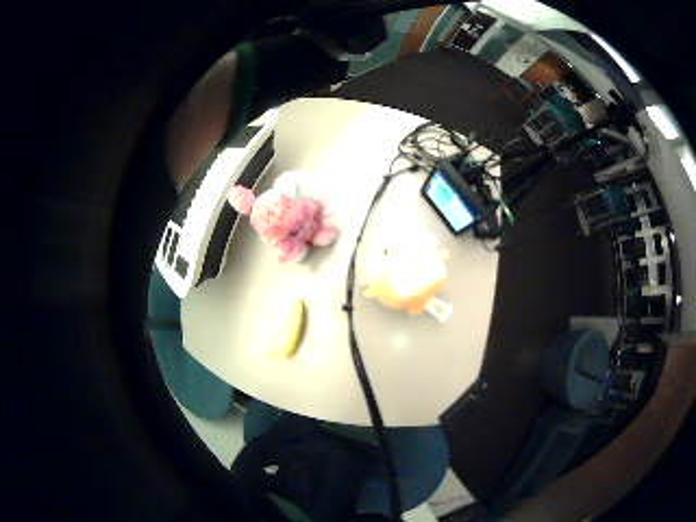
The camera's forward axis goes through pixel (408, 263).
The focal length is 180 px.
pixel [322, 151] ↔ pixel [364, 403] distance (inches) ... 22
pixel [340, 307] range from camera (inches) ... 12
z offset pixel [322, 151] from pixel [364, 403] (inches) ... 3
depth reading for pixel [455, 373] (inches) ... 13
measured depth of pixel [288, 394] (inches) ... 10
